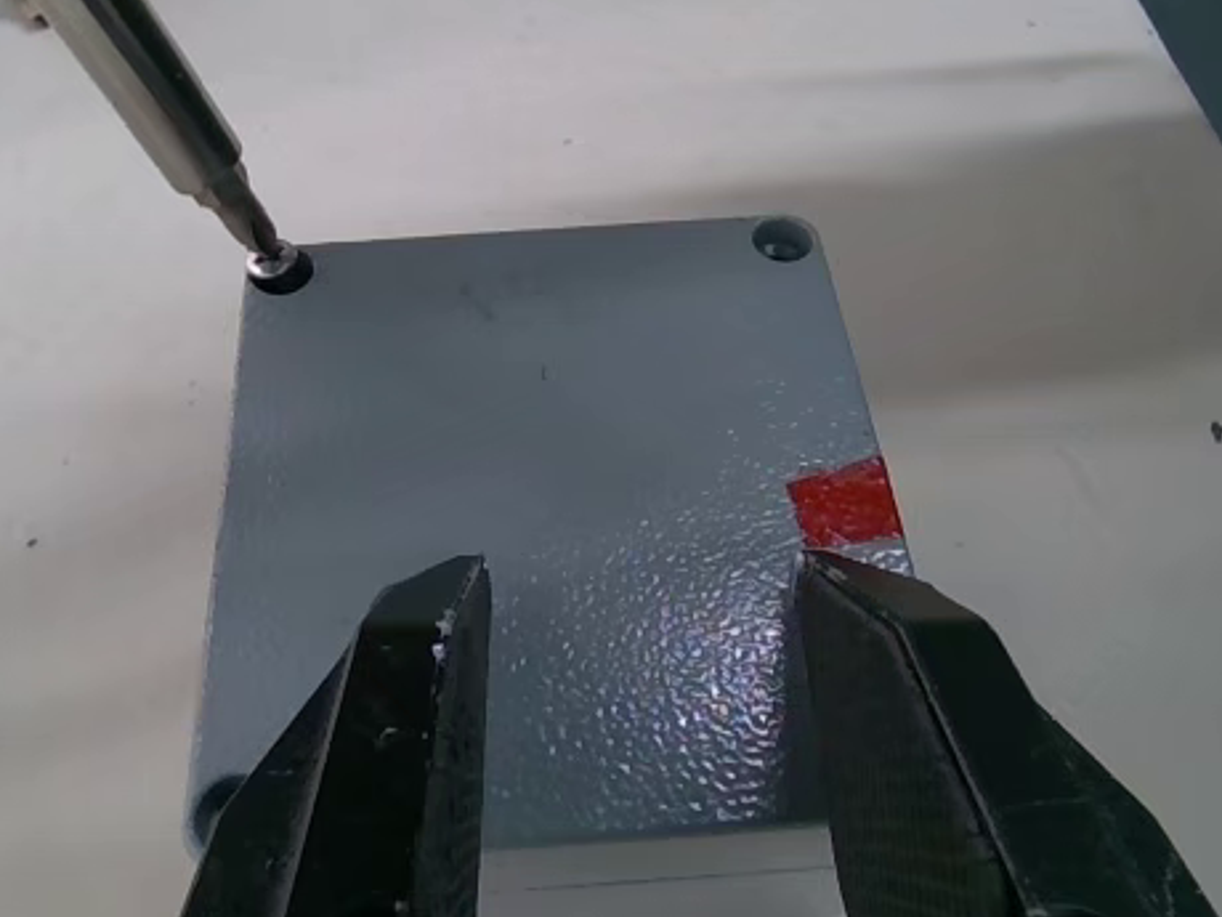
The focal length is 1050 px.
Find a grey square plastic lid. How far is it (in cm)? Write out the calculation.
Location: (585, 407)
Edges: (226, 487), (796, 553)
Size in pixels = sqrt((796 - 226)^2 + (553 - 487)^2) = 574 px
Real size ≈ 6.0 cm
Depth = focal length * real size / size in pixels = 1050 * 6.0 / 574 = 11.0 cm
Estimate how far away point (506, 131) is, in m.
0.221
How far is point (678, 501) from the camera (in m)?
0.110
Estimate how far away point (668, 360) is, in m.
0.119
